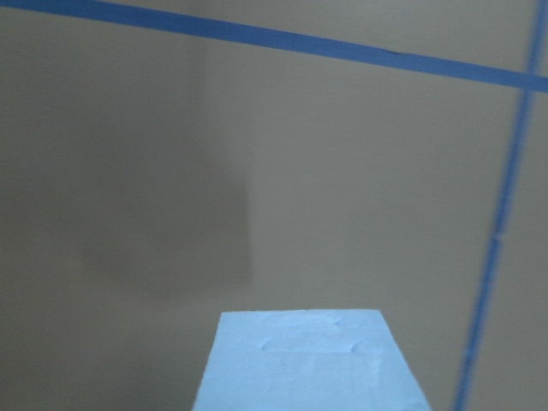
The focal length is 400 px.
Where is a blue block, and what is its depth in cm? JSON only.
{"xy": [303, 360], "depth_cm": 13.6}
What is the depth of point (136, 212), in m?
0.22
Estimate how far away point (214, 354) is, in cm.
13.9
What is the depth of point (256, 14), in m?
0.22
